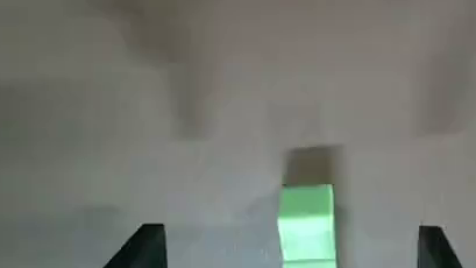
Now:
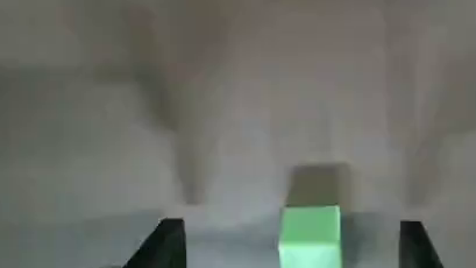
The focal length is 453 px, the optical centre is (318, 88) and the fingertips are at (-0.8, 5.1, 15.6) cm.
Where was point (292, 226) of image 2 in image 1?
[289, 204]
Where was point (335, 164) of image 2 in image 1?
[330, 146]
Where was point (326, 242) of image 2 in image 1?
[321, 217]
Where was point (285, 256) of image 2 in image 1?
[284, 231]
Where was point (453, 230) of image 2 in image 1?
[457, 210]
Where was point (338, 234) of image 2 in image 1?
[331, 210]
